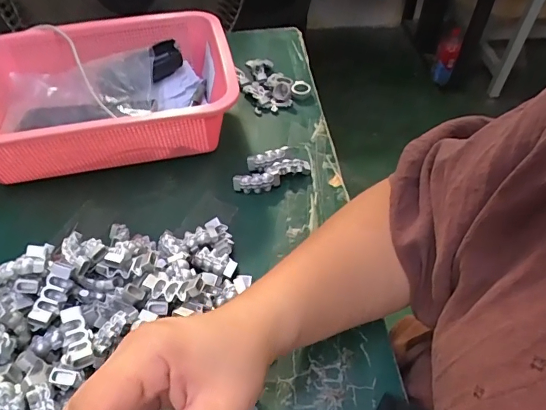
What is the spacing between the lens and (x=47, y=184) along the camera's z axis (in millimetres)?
453

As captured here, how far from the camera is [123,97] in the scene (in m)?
0.482

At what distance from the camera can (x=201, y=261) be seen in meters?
0.366

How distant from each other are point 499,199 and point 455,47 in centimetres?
190.8

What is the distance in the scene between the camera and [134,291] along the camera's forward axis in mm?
310

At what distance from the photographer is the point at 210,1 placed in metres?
0.783

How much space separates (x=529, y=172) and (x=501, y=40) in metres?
2.303

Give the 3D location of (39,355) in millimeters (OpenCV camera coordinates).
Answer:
(-170, 109, 295)

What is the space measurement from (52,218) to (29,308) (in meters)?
0.154

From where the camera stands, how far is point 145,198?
0.451 metres

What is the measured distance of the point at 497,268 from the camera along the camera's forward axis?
23.5 cm

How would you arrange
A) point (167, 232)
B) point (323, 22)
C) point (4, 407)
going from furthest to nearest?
point (323, 22) → point (167, 232) → point (4, 407)

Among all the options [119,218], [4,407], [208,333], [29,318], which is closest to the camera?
[208,333]

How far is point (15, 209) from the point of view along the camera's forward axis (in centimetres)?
43.6

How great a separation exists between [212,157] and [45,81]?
0.242 m

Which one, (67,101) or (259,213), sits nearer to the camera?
(259,213)

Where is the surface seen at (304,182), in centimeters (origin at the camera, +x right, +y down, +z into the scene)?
(3.3, -2.4, 45.6)

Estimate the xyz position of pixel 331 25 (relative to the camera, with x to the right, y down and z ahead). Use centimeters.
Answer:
(30.3, -94.1, 226.0)

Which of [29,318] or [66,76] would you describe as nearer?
[29,318]

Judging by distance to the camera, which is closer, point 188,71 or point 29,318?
point 29,318

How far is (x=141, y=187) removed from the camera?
1.511 feet

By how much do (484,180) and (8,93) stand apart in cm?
52.8

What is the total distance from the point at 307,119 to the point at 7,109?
0.360m
